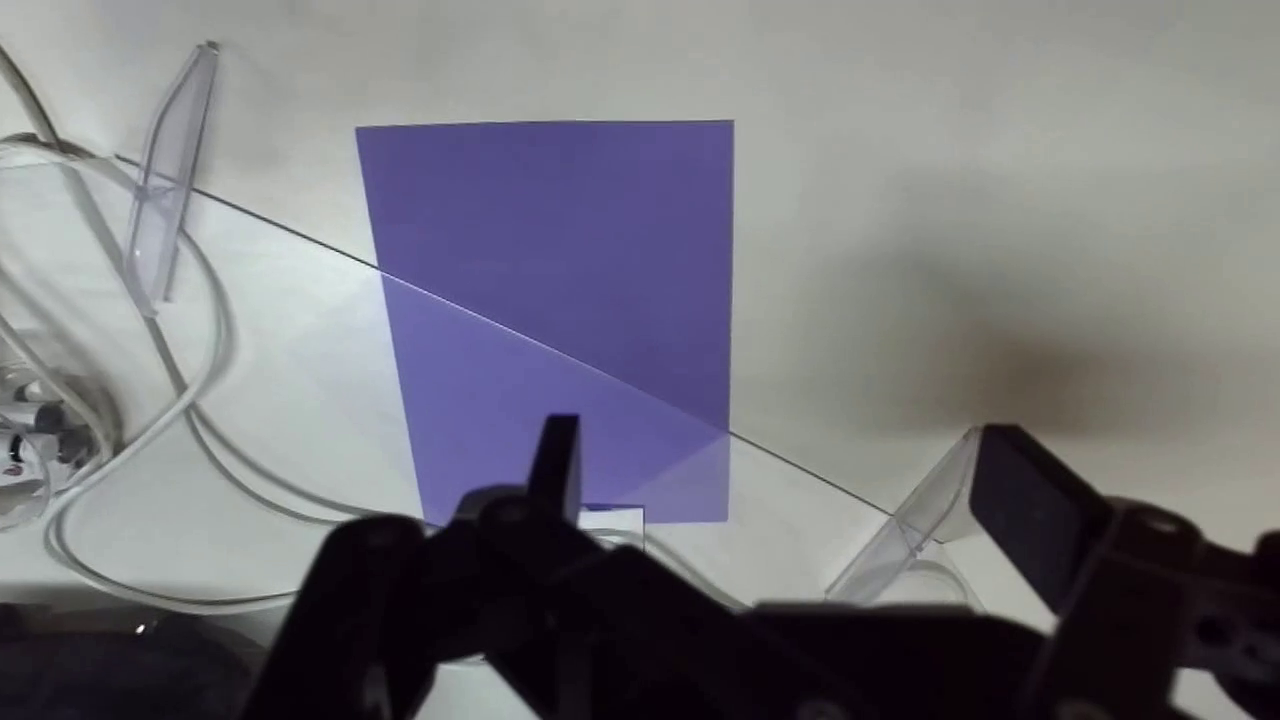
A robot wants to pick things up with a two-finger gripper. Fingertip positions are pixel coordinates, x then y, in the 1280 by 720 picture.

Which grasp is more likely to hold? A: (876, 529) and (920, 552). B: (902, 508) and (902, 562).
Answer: A

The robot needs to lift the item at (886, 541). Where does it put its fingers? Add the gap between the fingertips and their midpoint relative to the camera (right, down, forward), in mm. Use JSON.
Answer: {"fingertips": [[871, 528], [933, 543]], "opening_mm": 55, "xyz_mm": [216, 144, 614]}

